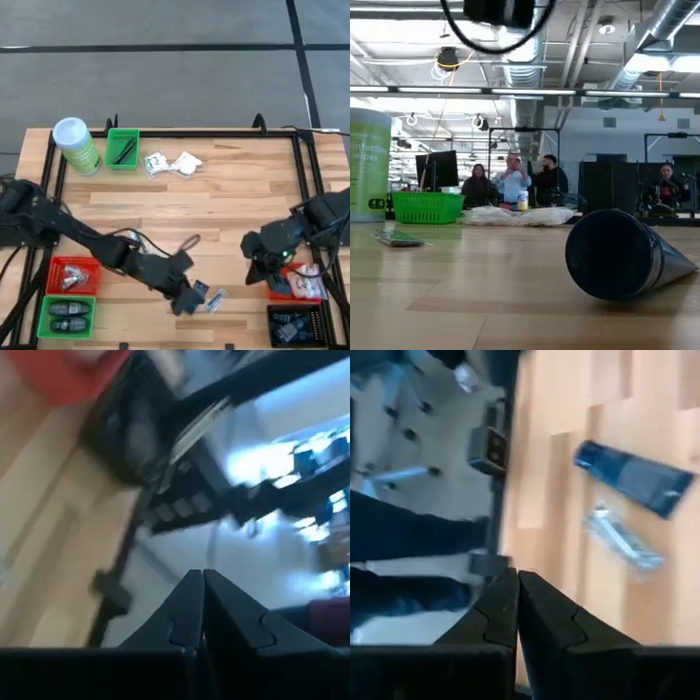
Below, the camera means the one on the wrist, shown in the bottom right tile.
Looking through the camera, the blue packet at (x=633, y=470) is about 30.6 cm away.
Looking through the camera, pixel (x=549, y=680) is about 7.0 cm away.
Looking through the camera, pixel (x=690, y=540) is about 28.5 cm away.
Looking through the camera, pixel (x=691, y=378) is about 31.5 cm away.
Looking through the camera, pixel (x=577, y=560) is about 32.8 cm away.
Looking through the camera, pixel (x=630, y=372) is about 34.6 cm away.
